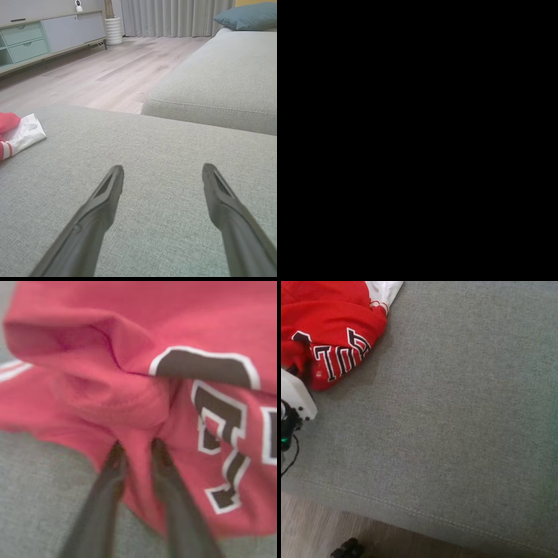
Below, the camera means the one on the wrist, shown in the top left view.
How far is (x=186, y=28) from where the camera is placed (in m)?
3.365

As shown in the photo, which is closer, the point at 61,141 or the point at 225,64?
the point at 61,141

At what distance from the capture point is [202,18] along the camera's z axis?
3.185 meters

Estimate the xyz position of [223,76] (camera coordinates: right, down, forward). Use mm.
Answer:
(244, -177, 549)

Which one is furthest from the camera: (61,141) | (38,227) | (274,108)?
(274,108)

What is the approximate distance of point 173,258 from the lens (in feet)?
0.496

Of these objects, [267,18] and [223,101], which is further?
[267,18]

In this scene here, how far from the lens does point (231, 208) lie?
2.83 inches

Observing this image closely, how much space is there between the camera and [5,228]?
0.690ft

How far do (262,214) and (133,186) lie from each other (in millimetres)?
137

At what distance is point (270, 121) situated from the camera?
0.413 m

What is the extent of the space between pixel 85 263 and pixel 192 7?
12.720 feet

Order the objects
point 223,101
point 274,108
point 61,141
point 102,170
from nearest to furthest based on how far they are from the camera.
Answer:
point 102,170, point 61,141, point 274,108, point 223,101

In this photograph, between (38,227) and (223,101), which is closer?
(38,227)

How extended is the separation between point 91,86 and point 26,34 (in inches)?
36.55

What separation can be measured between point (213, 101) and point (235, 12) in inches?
50.36

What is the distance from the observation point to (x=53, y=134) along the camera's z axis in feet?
1.214

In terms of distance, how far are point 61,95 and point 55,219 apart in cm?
159.8

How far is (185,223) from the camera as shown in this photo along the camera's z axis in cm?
17.5

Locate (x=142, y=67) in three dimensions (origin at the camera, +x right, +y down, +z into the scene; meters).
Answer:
(0.049, -0.734, 2.088)

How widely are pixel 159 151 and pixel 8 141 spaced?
239 millimetres

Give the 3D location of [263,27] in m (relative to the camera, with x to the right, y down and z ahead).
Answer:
(0.808, -0.720, 1.221)

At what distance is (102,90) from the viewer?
1.648m
